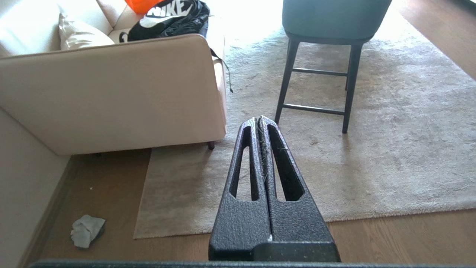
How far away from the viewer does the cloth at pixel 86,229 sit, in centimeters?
102.4
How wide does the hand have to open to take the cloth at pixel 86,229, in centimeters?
11.8
